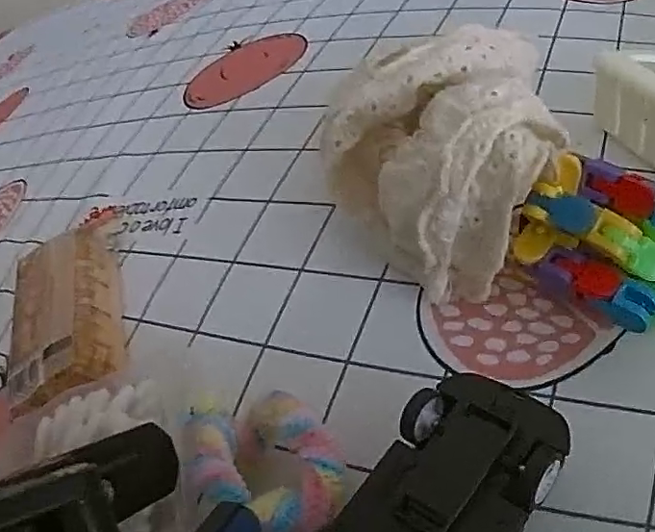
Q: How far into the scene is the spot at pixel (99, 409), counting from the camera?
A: 15.8 cm.
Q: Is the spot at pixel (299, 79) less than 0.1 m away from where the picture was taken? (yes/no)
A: No.
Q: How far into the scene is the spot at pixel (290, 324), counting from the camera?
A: 18.1 cm.
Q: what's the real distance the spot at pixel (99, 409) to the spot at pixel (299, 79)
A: 18.2 cm.
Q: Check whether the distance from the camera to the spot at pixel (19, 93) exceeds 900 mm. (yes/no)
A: No.
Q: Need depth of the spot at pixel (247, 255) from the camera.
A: 20.8 cm.
